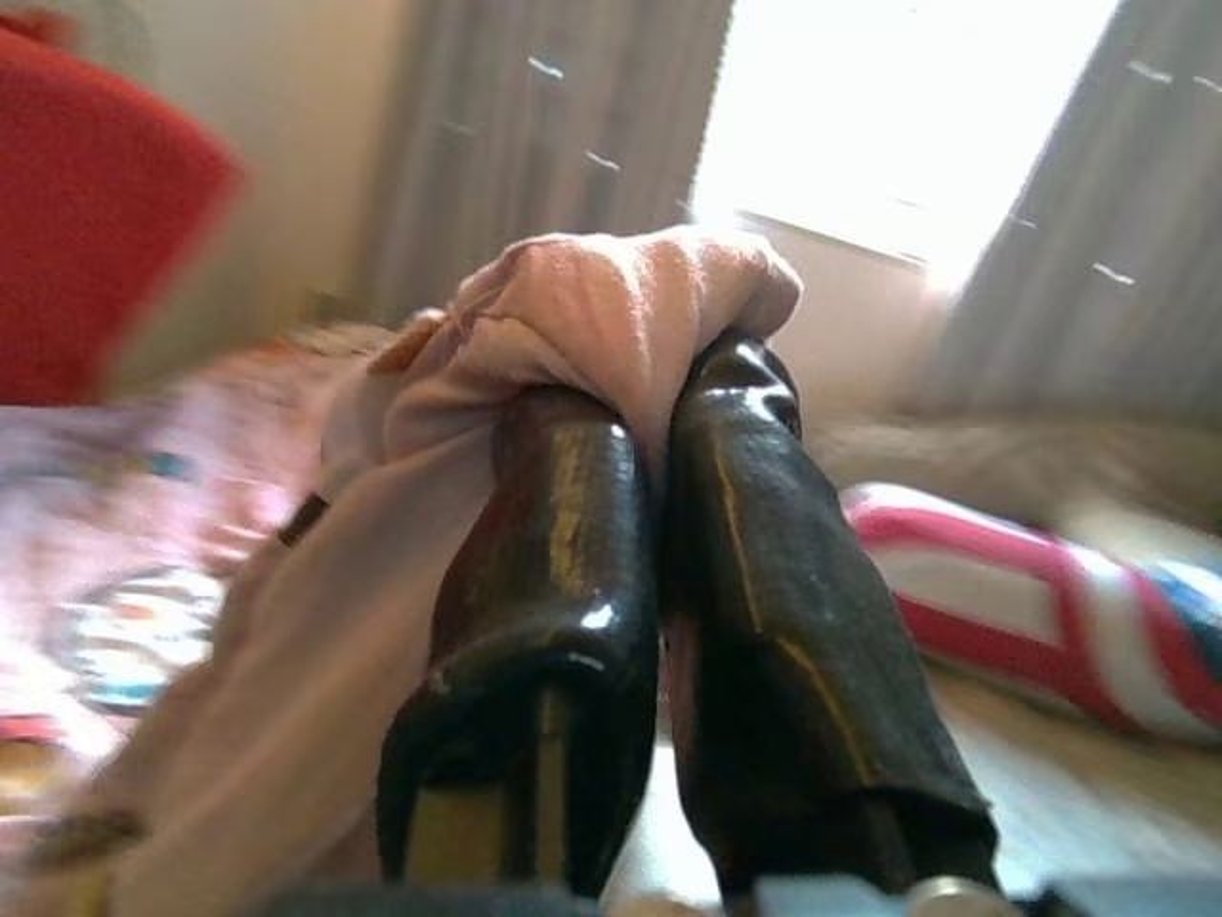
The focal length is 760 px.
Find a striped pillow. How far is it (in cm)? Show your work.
Location: (1032, 595)
Opposite edges: (1012, 690), (1054, 535)
Size in the image = √((1054 − 1012)² + (690 − 535)²) = 161 px
Physical size ≈ 21.0 cm
Depth = focal length × physical size ÷ size in the image = 760 × 21.0 ÷ 161 = 99.1 cm
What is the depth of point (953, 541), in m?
0.978
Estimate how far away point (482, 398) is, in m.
0.092
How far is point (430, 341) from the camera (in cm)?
10.9
